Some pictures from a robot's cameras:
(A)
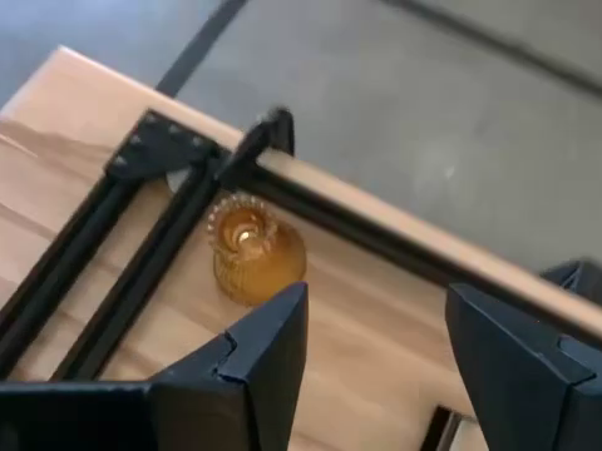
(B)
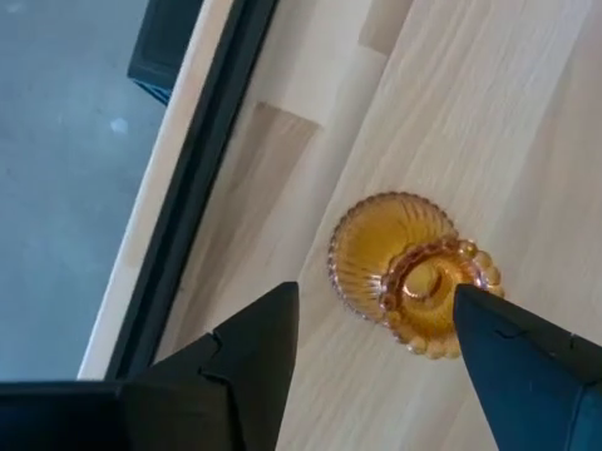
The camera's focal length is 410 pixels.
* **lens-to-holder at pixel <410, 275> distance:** 13.1 centimetres
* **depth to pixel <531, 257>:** 20.5 centimetres
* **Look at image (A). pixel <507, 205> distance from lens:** 119.7 centimetres
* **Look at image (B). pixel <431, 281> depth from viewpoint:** 12.9 centimetres
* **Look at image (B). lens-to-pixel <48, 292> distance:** 114.4 centimetres
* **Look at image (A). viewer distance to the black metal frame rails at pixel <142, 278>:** 29.4 centimetres
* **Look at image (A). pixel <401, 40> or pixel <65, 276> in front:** pixel <65, 276>
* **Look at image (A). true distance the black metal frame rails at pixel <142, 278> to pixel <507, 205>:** 117.7 centimetres
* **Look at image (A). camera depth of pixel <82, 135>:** 34.6 centimetres
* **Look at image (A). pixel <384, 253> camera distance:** 30.4 centimetres
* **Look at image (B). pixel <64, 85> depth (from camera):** 111.3 centimetres
